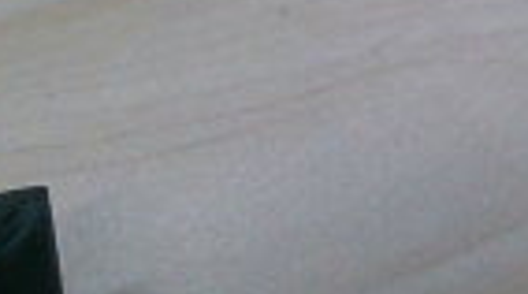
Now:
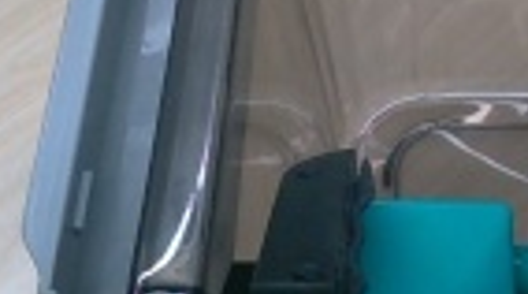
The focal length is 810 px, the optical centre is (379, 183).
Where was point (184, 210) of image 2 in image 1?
moved
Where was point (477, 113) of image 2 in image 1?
out of view
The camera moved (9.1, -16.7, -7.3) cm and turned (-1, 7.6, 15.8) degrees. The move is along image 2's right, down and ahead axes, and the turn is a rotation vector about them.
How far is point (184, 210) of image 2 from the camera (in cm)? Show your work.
Match in image 1: it moved, so can't triangulate
Depth ≈ 11.4 cm
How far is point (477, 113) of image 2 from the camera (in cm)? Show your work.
Match in image 1: out of view, so can't triangulate
Depth ≈ 26.4 cm
